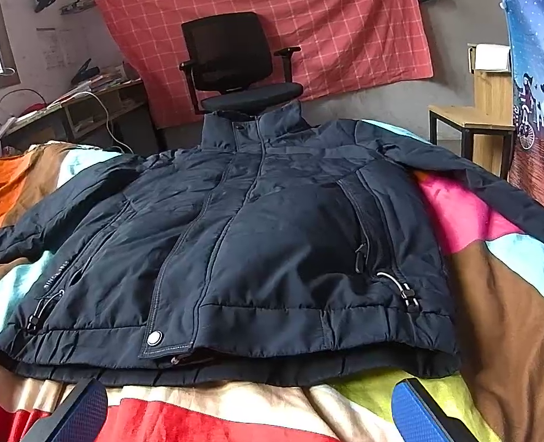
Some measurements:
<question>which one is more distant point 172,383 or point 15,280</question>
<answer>Point 15,280.</answer>
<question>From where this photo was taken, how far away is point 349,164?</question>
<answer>20.1 inches.</answer>
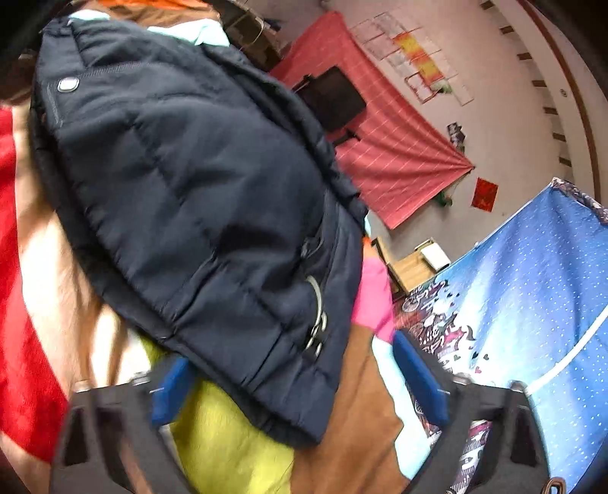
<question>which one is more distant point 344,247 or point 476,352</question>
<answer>Point 476,352.</answer>
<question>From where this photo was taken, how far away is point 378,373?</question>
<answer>9.6 inches.</answer>
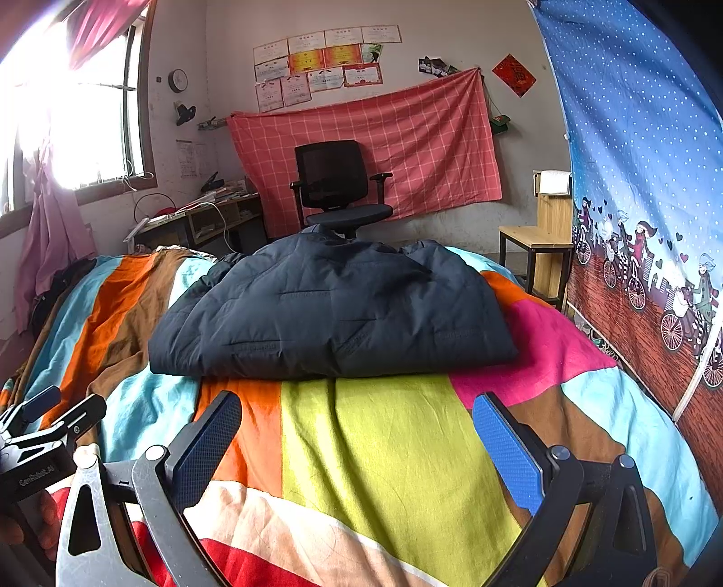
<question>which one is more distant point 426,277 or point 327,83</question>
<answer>Point 327,83.</answer>
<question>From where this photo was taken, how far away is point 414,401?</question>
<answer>11.1 inches.</answer>
